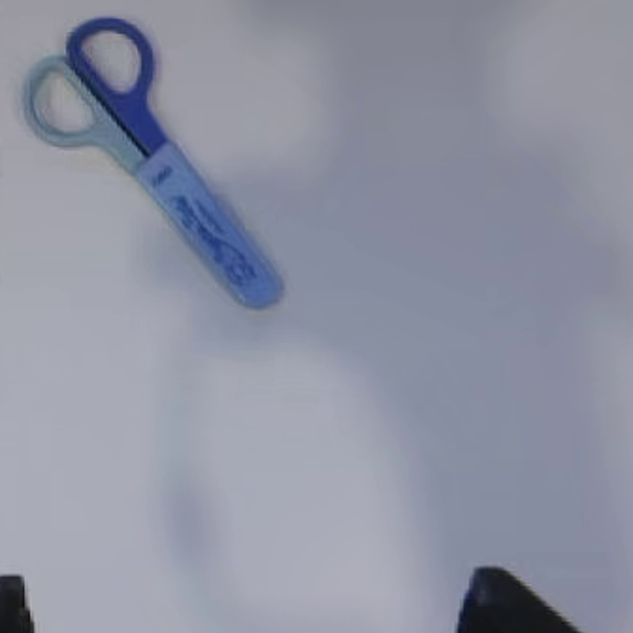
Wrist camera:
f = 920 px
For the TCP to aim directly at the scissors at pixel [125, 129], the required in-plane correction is 3.7 cm to the left and 2.4 cm up.
